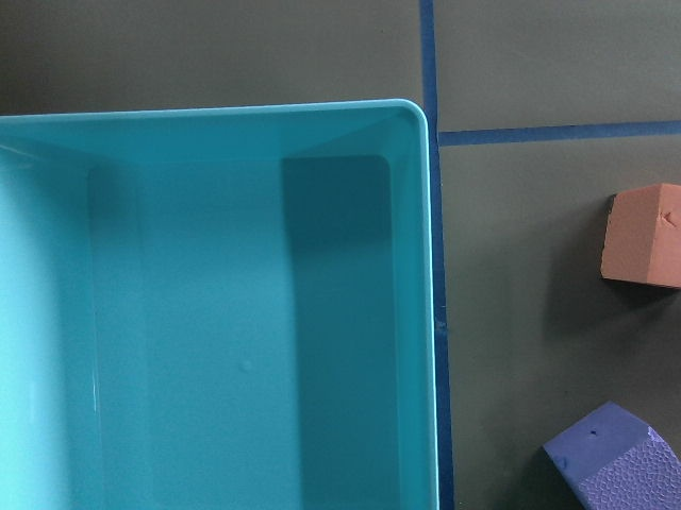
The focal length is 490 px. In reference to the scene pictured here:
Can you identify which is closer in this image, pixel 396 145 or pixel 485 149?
pixel 396 145

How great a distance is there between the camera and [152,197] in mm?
363

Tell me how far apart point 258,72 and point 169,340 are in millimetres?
207

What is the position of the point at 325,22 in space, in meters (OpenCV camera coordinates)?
(-0.012, -0.171, 0.359)

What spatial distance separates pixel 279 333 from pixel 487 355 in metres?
0.155

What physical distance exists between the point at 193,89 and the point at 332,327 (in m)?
0.202

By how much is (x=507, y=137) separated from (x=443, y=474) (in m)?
0.253

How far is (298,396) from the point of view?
1.203ft

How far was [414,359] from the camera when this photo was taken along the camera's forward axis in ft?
0.985

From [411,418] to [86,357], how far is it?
0.237m

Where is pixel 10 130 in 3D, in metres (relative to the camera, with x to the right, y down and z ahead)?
(-0.186, -0.072, 0.276)

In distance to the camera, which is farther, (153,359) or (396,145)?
(153,359)

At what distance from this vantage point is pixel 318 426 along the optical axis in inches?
14.46

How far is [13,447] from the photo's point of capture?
0.989ft

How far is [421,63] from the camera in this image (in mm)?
359

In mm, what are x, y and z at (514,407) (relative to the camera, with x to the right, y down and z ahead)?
(128, 111, 366)

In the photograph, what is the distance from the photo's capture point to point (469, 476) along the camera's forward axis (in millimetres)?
368

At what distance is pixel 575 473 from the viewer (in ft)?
1.060

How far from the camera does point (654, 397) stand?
363 mm

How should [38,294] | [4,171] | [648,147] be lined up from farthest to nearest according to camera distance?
[648,147]
[38,294]
[4,171]

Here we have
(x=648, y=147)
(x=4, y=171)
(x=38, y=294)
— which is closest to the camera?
(x=4, y=171)

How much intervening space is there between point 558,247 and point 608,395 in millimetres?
116
